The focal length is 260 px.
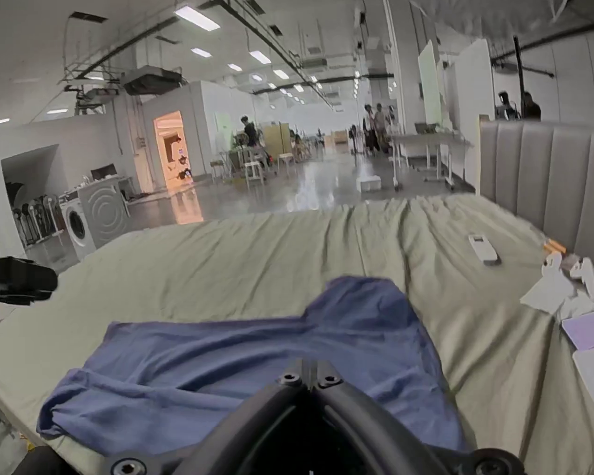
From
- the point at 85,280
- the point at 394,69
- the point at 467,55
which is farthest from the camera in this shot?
the point at 394,69

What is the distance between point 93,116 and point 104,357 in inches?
345.06

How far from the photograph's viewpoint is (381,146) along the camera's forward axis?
22.455ft

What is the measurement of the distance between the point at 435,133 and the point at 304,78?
5465mm

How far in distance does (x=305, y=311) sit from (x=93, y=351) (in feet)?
1.58

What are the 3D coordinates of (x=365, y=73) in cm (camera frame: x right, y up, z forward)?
(195.1, 486.2, 666.2)

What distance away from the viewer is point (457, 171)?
10.842 feet

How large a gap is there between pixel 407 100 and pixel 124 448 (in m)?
6.46

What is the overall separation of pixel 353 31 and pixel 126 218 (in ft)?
26.07

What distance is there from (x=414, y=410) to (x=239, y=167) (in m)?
6.92

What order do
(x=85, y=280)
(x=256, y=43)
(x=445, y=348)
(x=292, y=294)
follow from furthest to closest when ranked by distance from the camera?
(x=256, y=43) → (x=85, y=280) → (x=292, y=294) → (x=445, y=348)

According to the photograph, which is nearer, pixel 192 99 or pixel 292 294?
pixel 292 294

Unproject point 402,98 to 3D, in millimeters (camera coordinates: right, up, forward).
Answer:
(2309, 3131, 5091)

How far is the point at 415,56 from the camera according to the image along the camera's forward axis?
463.0 centimetres

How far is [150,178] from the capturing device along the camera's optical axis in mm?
7315

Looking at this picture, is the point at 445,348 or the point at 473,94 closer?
the point at 445,348

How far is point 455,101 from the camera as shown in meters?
2.97

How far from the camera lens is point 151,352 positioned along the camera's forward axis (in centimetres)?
42.1

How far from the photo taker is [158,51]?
5.66m

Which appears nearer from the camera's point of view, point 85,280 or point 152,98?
point 85,280

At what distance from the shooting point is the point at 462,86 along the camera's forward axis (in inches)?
103.01

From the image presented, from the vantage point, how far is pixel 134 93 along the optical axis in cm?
588.0

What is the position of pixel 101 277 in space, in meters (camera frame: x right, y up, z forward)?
(-0.733, -0.140, 0.810)
